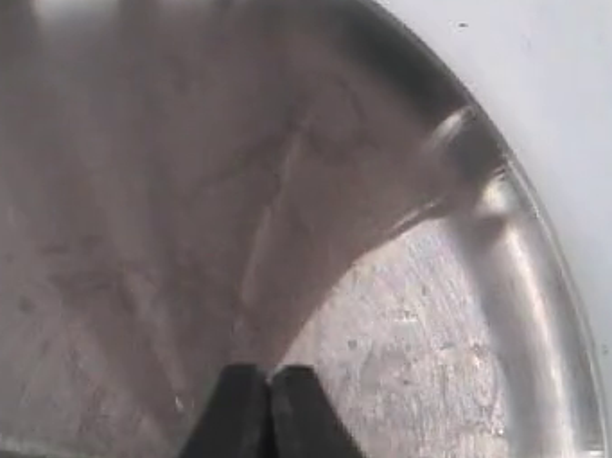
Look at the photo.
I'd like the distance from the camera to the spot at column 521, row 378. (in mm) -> The estimated depth of the spot at column 521, row 378 from the camera is 273 mm.
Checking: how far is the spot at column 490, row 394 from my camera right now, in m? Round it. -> From the lens, the spot at column 490, row 394 is about 0.26 m away.
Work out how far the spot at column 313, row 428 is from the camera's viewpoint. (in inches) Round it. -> Looking through the camera, the spot at column 313, row 428 is about 4 in away.
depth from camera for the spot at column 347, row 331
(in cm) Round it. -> Seen from the camera, the spot at column 347, row 331 lies at a depth of 23 cm.
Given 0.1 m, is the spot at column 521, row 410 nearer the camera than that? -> no
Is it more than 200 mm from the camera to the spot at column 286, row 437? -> no
